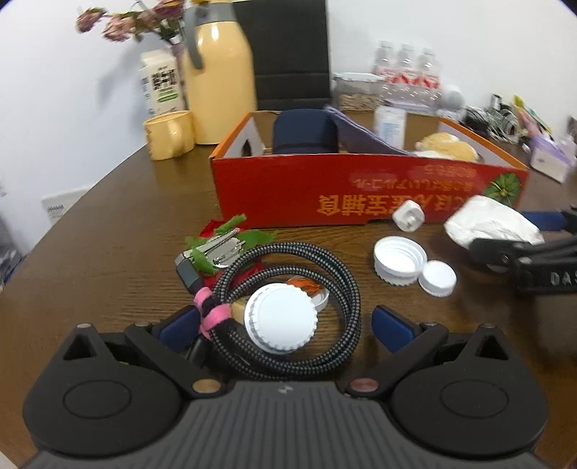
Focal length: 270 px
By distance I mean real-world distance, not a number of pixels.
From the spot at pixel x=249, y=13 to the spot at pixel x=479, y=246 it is 625 mm.
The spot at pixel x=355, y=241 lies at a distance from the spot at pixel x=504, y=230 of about 129 mm.
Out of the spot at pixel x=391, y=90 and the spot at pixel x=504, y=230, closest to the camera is the spot at pixel x=504, y=230.
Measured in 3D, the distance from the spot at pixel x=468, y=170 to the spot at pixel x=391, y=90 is 508 mm.
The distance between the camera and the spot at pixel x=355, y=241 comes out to 224 mm.
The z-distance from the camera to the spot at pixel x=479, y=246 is 157 mm.
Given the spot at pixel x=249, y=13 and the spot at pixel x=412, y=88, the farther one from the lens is the spot at pixel x=412, y=88.
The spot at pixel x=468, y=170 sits 197 mm from the camera.
